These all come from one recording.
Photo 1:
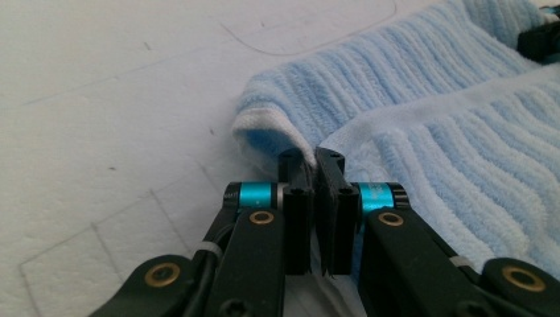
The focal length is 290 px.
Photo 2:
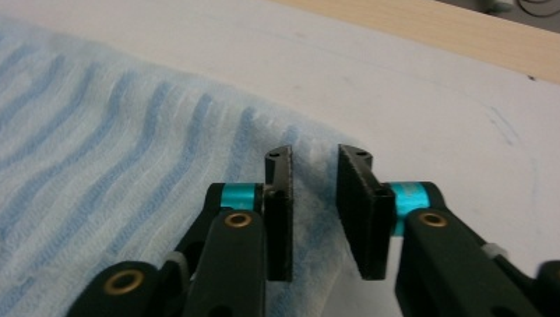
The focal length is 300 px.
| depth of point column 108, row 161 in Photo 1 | 10.2 centimetres. |
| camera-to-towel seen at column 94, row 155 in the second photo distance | 11.7 centimetres. |
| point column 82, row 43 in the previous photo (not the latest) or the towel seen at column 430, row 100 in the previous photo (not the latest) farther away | The towel seen at column 430, row 100 in the previous photo (not the latest). |
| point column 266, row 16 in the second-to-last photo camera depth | 17.0 centimetres. |
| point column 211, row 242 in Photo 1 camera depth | 6.7 centimetres. |
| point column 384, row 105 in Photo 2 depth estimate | 13.4 centimetres. |
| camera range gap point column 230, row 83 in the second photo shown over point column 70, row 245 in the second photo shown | 3.7 centimetres. |
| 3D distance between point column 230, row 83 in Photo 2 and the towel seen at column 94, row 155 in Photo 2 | 6.3 centimetres. |
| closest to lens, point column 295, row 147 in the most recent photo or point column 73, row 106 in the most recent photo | Point column 295, row 147 in the most recent photo. |
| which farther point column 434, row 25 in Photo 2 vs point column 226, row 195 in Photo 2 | Point column 434, row 25 in Photo 2. |
